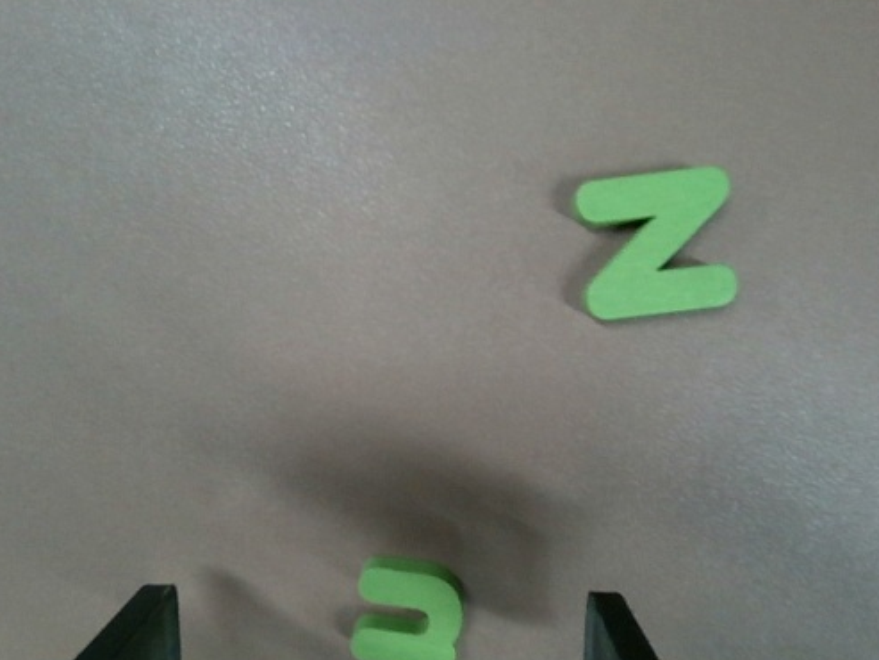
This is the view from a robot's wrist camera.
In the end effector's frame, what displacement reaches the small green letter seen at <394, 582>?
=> right: 3 millimetres, up: 13 millimetres and back: 6 millimetres
